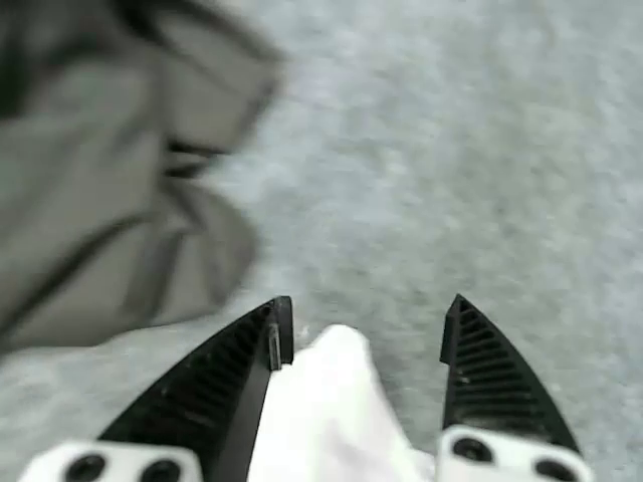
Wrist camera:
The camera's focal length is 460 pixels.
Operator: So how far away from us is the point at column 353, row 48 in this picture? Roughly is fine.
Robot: 147 mm
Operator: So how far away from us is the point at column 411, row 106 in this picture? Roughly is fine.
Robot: 153 mm
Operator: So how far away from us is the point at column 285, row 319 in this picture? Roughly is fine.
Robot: 126 mm
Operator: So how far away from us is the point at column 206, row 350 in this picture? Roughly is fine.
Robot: 104 mm
